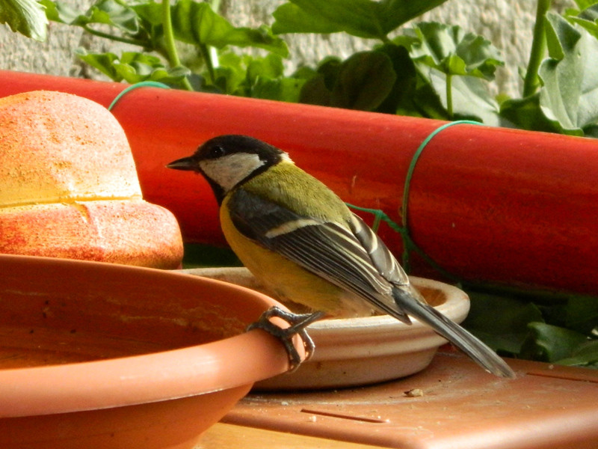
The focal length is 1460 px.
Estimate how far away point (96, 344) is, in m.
0.36
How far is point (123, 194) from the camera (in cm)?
48.0
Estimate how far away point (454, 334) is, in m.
0.43
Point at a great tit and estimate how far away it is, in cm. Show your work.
Location: (313, 242)
Edges: (190, 156), (510, 377)
Size in the image = √((510 − 190)² + (377 − 156)²) = 389 px
Physical size ≈ 13.0 cm
Depth = focal length × physical size ÷ size in the image = 1460 × 13.0 ÷ 389 = 48.8 cm
